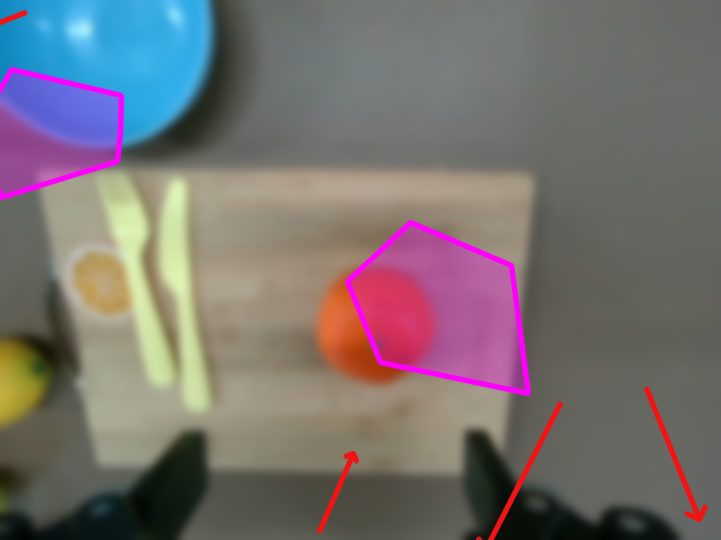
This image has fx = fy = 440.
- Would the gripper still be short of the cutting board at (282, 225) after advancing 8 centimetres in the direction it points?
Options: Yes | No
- Yes
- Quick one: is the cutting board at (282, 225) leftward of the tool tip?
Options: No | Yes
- Yes
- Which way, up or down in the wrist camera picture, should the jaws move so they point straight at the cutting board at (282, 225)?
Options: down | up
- up
